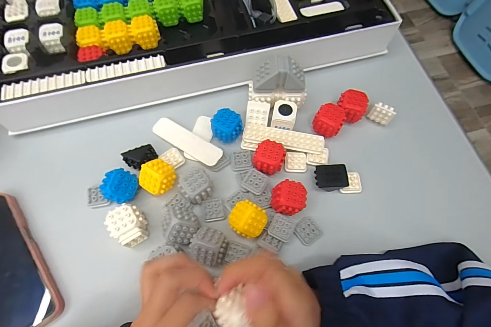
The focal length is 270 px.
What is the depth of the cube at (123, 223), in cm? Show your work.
Edges: (117, 206), (137, 245)
True size ≈ 4.9 cm
Size in pixels = √((137 − 117)² + (245 − 206)²) = 44 px
Distance = focal length × true size / size in pixels = 270 × 4.9 / 44 = 30.1 cm
